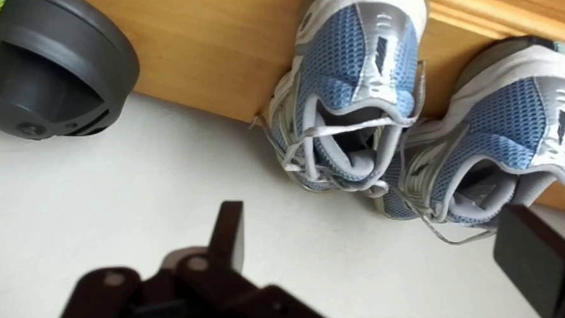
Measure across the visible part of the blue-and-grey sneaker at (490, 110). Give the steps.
True size ~ 13.6 cm
Edge pixels: (470, 225), (503, 40)
Size in pixels = sqrt((503 - 470)**2 + (225 - 40)**2) = 188 px
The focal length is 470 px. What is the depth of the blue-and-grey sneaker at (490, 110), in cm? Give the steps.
Distance from the camera = focal length * true size / size in pixels = 470 * 13.6 / 188 = 34.0 cm
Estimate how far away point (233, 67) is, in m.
0.420
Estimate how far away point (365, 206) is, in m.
0.520
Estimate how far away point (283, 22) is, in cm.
36.3
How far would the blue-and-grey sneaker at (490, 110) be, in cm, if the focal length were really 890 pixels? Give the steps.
Distance from the camera = focal length * true size / size in pixels = 890 * 13.6 / 188 = 64.4 cm
